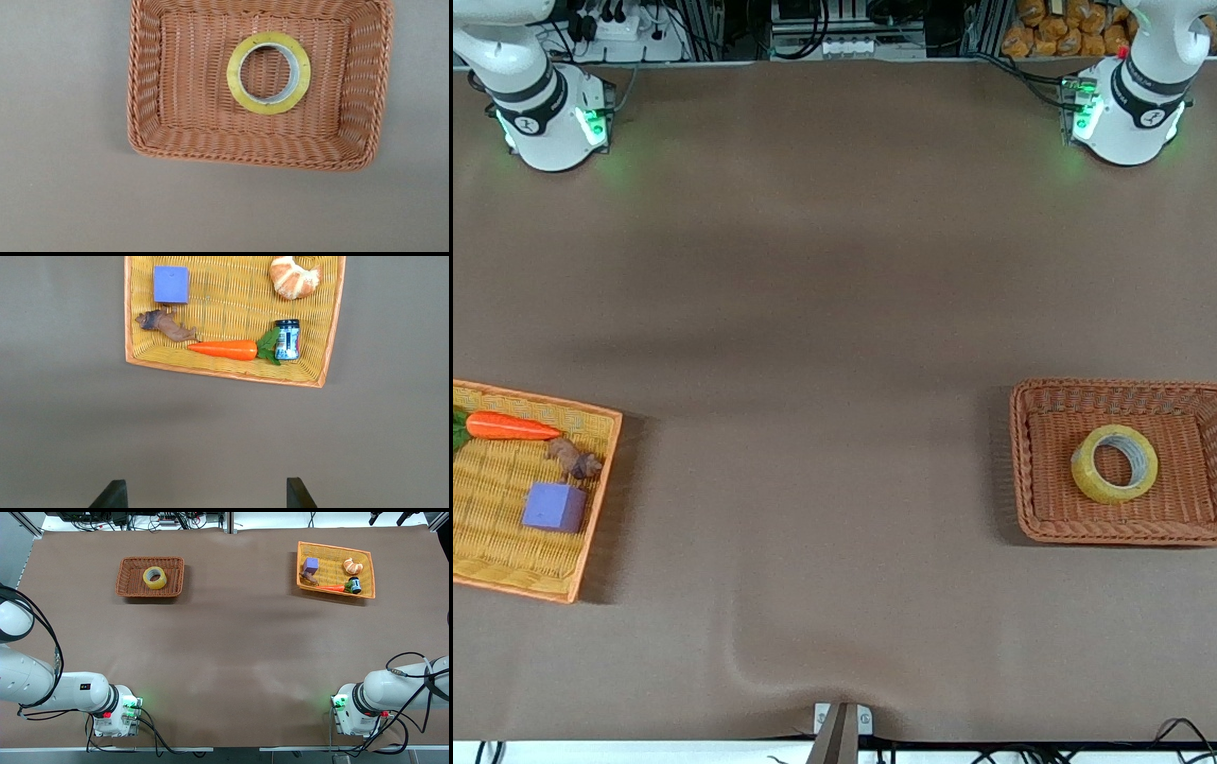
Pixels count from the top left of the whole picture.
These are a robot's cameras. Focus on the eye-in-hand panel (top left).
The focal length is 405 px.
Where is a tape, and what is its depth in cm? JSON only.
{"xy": [233, 73], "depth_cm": 55.2}
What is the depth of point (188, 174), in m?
0.634
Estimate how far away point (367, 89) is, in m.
0.554
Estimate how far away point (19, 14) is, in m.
0.611
